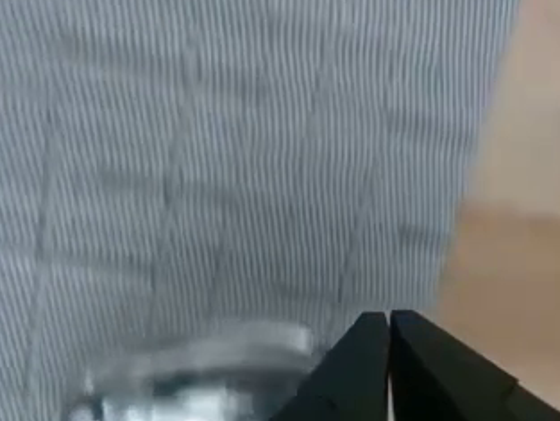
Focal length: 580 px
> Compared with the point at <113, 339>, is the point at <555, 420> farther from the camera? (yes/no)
no
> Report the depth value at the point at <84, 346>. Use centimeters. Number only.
11.0
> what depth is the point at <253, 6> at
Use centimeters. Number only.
9.9
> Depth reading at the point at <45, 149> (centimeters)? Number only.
10.1
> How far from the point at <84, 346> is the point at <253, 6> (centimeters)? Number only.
6.8
